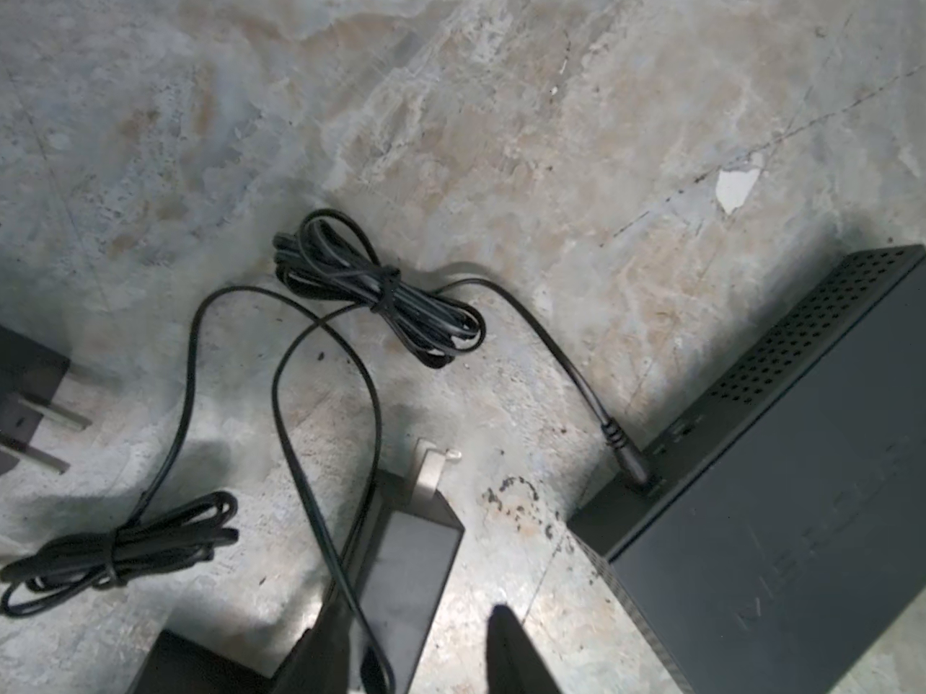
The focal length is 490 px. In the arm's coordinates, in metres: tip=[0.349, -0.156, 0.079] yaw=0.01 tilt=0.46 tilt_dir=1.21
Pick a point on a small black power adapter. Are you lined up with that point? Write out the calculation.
Small black power adapter: at (409, 570)
Spot straight below the gripper: (385, 540)
Gap right in the image ~ 0.007 m
Gap up in the image ~ -0.008 m
Image right, in the arm's axes = (cos(yaw), sin(yaw)) = (cos(0.01), sin(0.01)) = (1.000, 0.010)
Image up, in the arm's axes = (-sin(yaw), cos(yaw)) = (-0.010, 1.000)
Move = gap right * image right + gap up * image up = 0.007 * (1.000, 0.010) + (-0.008) * (-0.010, 1.000) = (0.007, -0.008) m
Target = tip + move = (0.349, -0.156) + (0.007, -0.008) = (0.356, -0.164) m
Length of the move = sqrt(0.007**2 + (-0.008)**2) = 0.011 m
Lined up (within 0.02 m)? 0.011 < 0.02, so yes
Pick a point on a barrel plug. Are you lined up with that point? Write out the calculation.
Barrel plug: at (629, 467)
Spot straight below the gripper: (385, 540)
Gap right in the image ~ 0.086 m
Gap up in the image ~ 0.009 m
Image right, in the arm's axes = (cos(yaw), sin(yaw)) = (cos(0.01), sin(0.01)) = (1.000, 0.010)
Image up, in the arm's axes = (-sin(yaw), cos(yaw)) = (-0.010, 1.000)
Move = gap right * image right + gap up * image up = 0.086 * (1.000, 0.010) + 0.009 * (-0.010, 1.000) = (0.086, 0.010) m
Target = tip + move = (0.349, -0.156) + (0.086, 0.010) = (0.435, -0.146) m
Length of the move = sqrt(0.086**2 + 0.010**2) = 0.087 m
Lined up (within 0.02 m)? 0.087 >= 0.02, so no
